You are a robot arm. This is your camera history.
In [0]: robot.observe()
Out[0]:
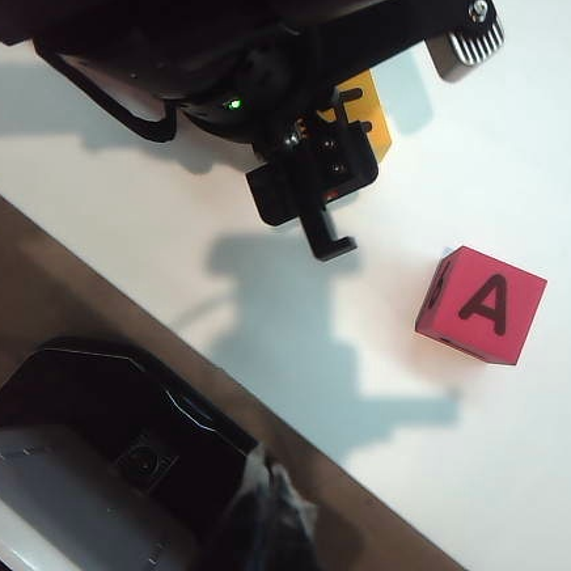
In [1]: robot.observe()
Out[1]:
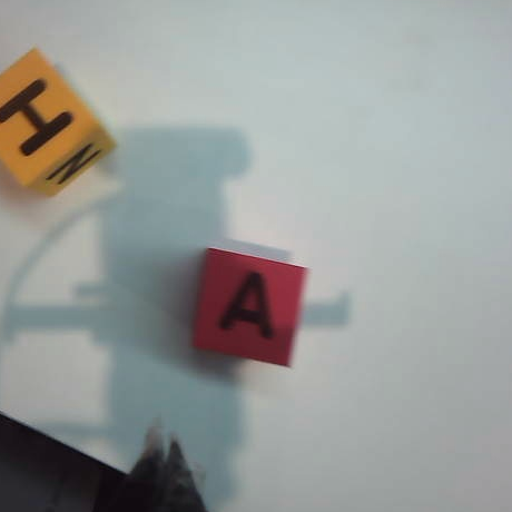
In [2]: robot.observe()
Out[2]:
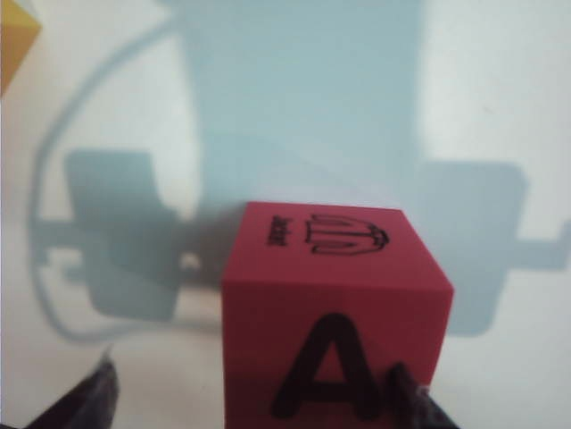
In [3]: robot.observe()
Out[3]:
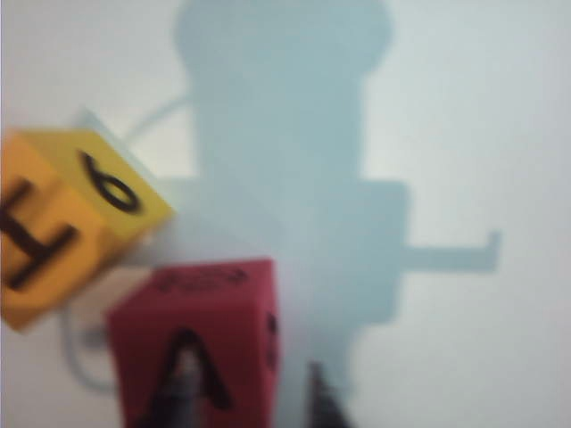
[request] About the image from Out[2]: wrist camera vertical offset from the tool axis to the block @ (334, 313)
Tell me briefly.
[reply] A correction of 0.6in up.
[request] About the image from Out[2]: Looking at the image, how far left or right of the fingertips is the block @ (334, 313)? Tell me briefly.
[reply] For the block @ (334, 313): 0.7in right.
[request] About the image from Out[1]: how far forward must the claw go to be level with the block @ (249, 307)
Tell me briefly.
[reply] The block @ (249, 307): 5.5in.
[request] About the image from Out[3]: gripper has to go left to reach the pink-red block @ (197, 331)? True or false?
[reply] True.
